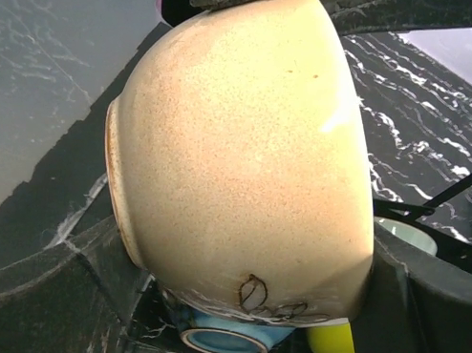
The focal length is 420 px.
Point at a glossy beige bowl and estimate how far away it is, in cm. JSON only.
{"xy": [238, 167], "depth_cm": 9.4}
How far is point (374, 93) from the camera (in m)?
0.64
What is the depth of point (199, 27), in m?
0.11
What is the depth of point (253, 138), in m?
0.09
